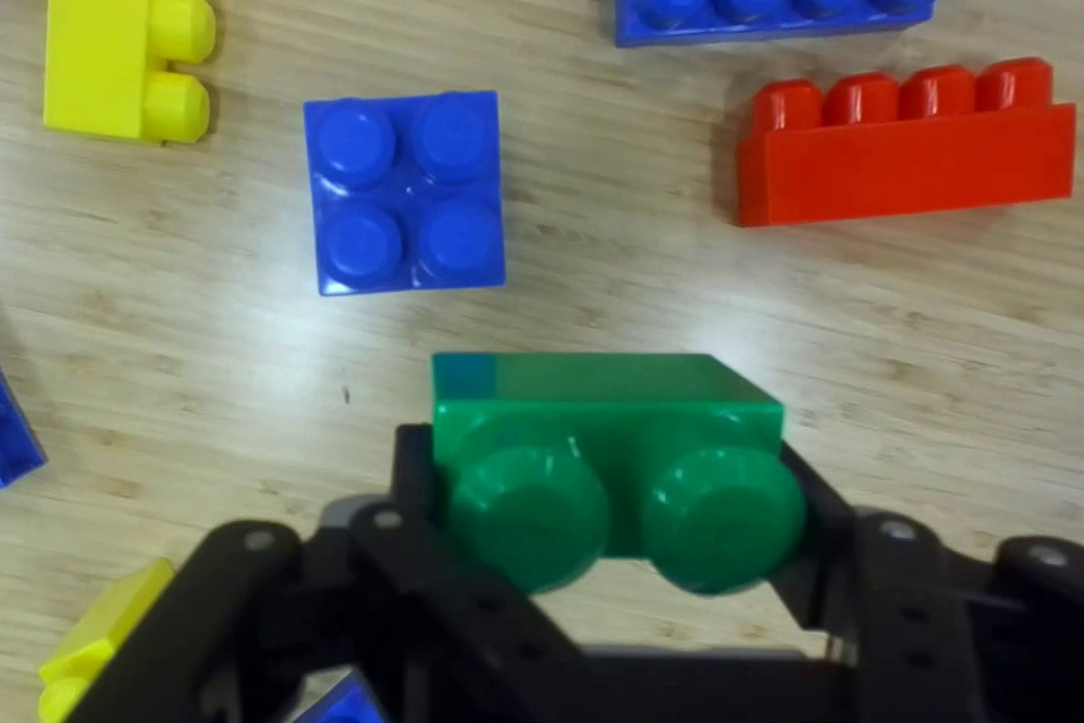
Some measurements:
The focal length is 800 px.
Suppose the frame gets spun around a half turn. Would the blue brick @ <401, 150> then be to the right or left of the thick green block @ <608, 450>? Right
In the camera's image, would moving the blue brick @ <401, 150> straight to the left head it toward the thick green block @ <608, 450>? No
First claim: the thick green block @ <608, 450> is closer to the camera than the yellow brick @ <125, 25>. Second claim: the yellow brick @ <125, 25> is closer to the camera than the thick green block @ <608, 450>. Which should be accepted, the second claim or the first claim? The first claim
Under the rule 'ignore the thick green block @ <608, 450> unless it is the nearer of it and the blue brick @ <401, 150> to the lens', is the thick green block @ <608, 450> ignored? No
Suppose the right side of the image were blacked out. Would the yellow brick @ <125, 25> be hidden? No
